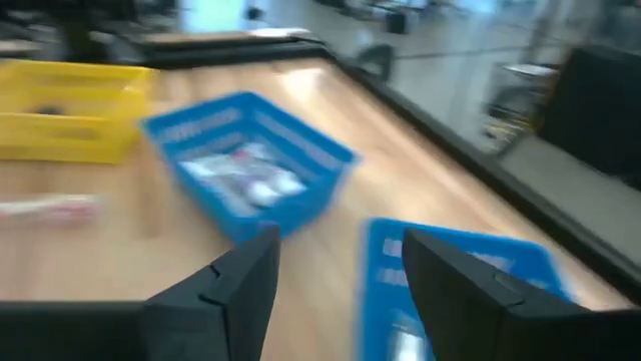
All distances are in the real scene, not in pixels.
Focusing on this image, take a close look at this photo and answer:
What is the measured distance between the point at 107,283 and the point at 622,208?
2.214m

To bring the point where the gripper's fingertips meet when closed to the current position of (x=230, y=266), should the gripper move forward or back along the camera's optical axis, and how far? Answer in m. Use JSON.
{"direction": "back", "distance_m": 0.035}

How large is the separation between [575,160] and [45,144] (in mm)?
2454

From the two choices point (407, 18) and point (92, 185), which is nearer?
point (92, 185)

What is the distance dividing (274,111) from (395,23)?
3.829 metres

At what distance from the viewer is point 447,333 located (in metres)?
0.077

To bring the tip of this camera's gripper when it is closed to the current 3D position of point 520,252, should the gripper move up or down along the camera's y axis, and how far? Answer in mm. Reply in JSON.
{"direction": "down", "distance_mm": 24}

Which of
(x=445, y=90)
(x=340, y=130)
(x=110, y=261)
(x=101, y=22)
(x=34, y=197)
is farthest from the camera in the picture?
(x=445, y=90)

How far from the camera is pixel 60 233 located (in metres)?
0.246

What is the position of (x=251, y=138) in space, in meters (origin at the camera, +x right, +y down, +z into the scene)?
(-0.070, -0.046, 0.345)

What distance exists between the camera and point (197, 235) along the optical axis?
25.5cm

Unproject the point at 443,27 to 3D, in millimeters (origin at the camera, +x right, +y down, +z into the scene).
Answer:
(1490, -1844, 3841)

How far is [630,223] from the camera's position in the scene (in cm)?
156.3

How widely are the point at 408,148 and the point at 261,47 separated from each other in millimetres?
328

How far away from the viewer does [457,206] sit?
1.011 feet

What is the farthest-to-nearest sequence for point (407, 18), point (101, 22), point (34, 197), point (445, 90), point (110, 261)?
point (407, 18) > point (445, 90) > point (101, 22) > point (34, 197) > point (110, 261)

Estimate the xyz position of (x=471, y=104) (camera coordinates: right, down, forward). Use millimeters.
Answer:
(1122, -570, 2368)

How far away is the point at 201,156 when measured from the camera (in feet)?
1.040

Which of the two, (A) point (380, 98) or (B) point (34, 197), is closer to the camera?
(B) point (34, 197)

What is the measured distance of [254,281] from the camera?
0.076 meters

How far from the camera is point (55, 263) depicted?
0.739 feet

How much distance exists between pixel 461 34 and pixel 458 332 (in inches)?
168.67

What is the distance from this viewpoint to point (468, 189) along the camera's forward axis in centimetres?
33.0

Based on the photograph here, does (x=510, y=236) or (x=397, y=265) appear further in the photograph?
(x=510, y=236)

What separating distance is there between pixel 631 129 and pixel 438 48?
2028mm

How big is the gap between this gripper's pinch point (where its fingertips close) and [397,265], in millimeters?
120

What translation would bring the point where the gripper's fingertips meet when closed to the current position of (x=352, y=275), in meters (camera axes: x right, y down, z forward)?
(0.015, 0.050, 0.131)
